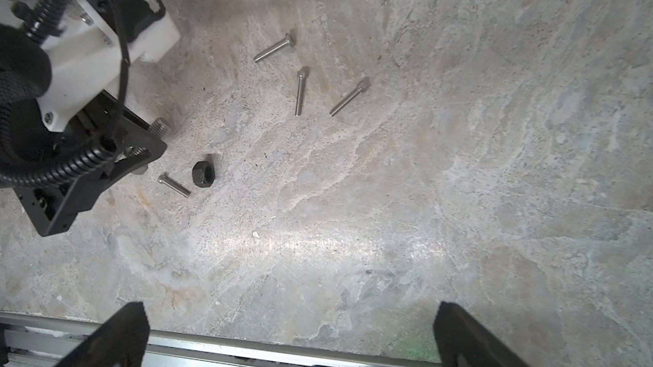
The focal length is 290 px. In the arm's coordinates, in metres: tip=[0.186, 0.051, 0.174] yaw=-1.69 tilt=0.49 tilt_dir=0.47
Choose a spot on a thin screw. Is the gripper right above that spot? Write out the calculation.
Thin screw: at (284, 42)
Spot straight below the gripper: (341, 200)
Offset right in the picture ~ -0.046 m
Offset up in the picture ~ 0.124 m
Picture right, in the arm's axes = (cos(yaw), sin(yaw)) = (cos(-1.69), sin(-1.69)) = (-0.119, -0.993)
Picture up, in the arm's axes = (-sin(yaw), cos(yaw)) = (0.993, -0.119)
Move = offset right * picture right + offset up * picture up = -0.046 * (-0.119, -0.993) + 0.124 * (0.993, -0.119) = (0.129, 0.031) m
Goal = tip + move = (0.186, 0.051) + (0.129, 0.031) = (0.315, 0.082) m
Distance to move = sqrt(0.129**2 + 0.031**2) = 0.133 m
Lined up (within 0.02 m)? 0.133 >= 0.02, so no
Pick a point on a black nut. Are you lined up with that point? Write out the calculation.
Black nut: at (202, 170)
Spot straight below the gripper: (341, 200)
Offset right in the picture ~ -0.121 m
Offset up in the picture ~ 0.023 m
Picture right, in the arm's axes = (cos(yaw), sin(yaw)) = (cos(-1.69), sin(-1.69)) = (-0.119, -0.993)
Picture up, in the arm's axes = (-sin(yaw), cos(yaw)) = (0.993, -0.119)
Move = offset right * picture right + offset up * picture up = -0.121 * (-0.119, -0.993) + 0.023 * (0.993, -0.119) = (0.037, 0.117) m
Goal = tip + move = (0.186, 0.051) + (0.037, 0.117) = (0.223, 0.168) m
Distance to move = sqrt(0.037**2 + 0.117**2) = 0.123 m
Lined up (within 0.02 m)? 0.123 >= 0.02, so no
